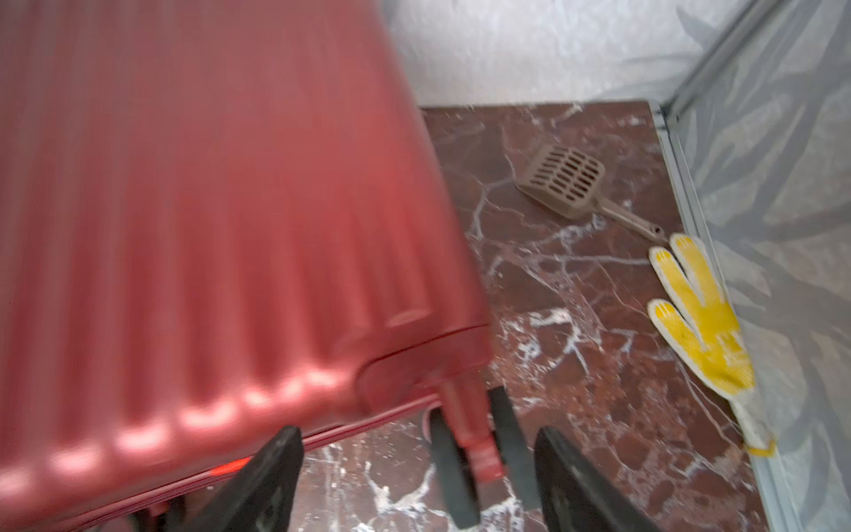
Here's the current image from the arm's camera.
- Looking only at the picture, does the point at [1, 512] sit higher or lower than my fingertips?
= lower
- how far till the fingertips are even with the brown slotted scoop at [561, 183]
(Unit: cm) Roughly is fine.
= 36
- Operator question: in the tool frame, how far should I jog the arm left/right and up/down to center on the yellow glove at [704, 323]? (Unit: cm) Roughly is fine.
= 34 to the right, then 12 down
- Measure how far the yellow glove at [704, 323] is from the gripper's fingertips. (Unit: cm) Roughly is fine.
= 43
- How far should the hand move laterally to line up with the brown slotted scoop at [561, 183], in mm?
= 197 to the right
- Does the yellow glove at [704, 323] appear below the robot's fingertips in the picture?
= no
